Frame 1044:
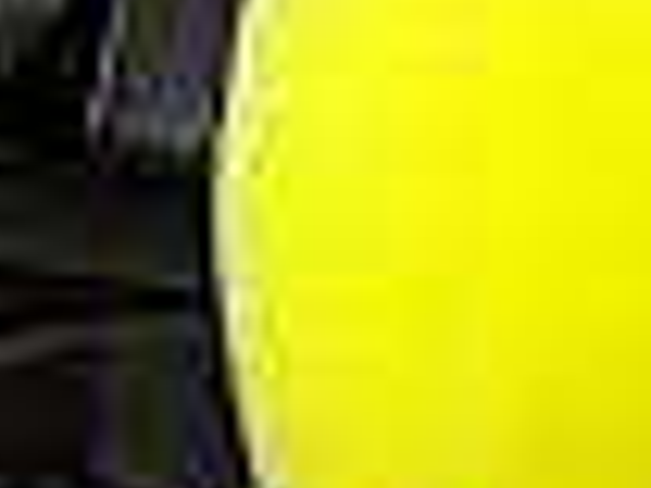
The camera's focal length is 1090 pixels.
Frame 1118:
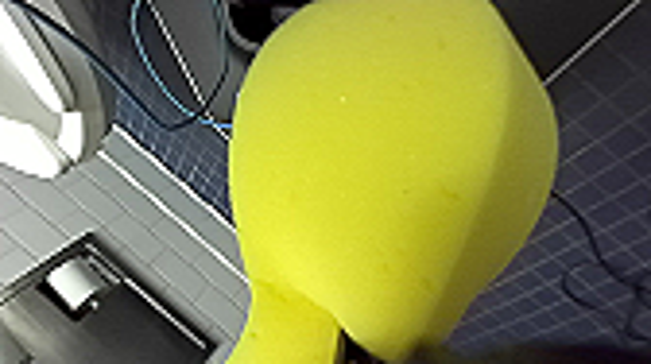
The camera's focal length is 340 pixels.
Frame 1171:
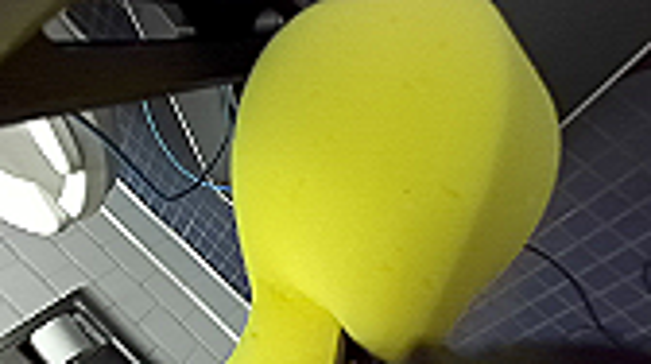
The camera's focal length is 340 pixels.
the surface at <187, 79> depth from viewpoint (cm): 15
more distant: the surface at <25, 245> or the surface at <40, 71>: surface at <25, 245>
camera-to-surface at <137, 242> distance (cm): 128
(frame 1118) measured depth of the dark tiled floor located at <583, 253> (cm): 61
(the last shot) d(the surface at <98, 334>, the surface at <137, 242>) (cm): 37
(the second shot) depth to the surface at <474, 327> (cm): 80
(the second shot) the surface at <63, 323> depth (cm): 92
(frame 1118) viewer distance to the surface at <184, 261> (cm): 118
